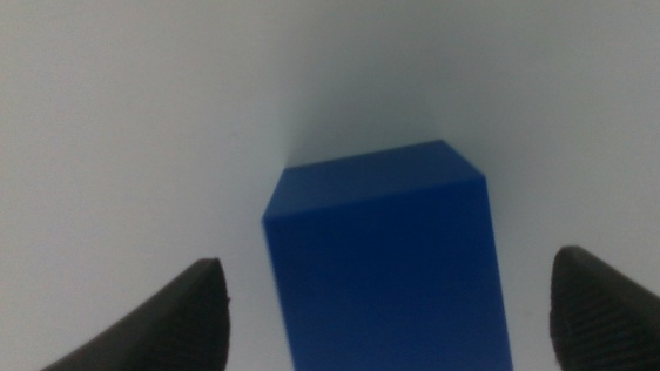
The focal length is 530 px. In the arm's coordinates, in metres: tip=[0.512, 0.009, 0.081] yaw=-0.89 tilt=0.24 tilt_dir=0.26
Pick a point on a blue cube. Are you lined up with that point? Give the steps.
Blue cube: pixel (388, 255)
Going straight down, the gripper lands at: (382, 266)
Gap right in the picture ≈ 0.001 m
Gap up in the picture ≈ 0.003 m
Picture right, in the arm's axes = (cos(yaw), sin(yaw)) = (cos(-0.89), sin(-0.89)) = (0.629, -0.777)
Picture up, in the arm's axes = (-sin(yaw), cos(yaw)) = (0.777, 0.629)
Move = gap right × picture right + gap up × picture up = 0.001 × (0.629, -0.777) + 0.003 × (0.777, 0.629) = (0.003, 0.001) m
Target = tip + move = (0.512, 0.009) + (0.003, 0.001) = (0.515, 0.010) m
Distance to move = √(0.003² + 0.001²) = 0.003 m
Lined up (within 0.02 m)? 0.003 < 0.02, so yes
